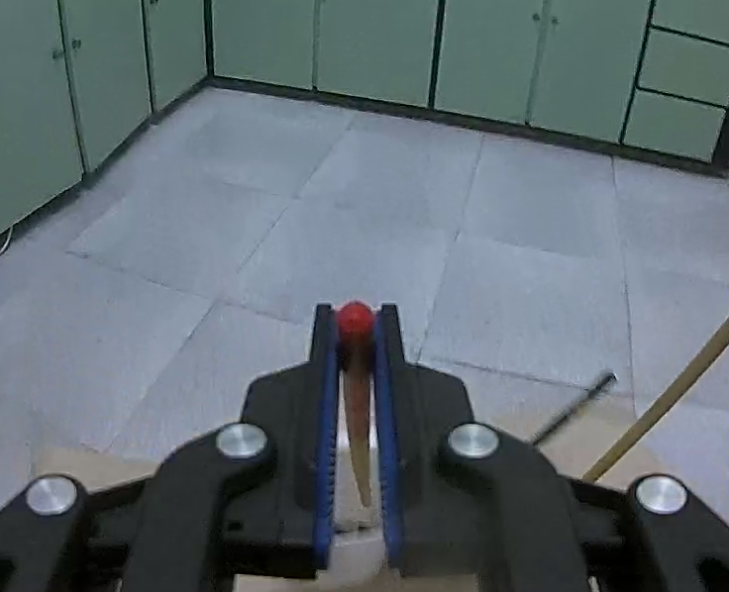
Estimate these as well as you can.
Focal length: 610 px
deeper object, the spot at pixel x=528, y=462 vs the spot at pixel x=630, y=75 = spot at pixel x=630, y=75
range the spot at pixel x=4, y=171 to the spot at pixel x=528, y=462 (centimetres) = 166
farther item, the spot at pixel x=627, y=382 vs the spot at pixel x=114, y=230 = spot at pixel x=114, y=230
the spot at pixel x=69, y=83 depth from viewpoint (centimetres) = 152
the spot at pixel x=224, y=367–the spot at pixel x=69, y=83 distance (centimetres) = 95
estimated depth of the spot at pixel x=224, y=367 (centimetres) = 127
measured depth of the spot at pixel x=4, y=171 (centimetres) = 139
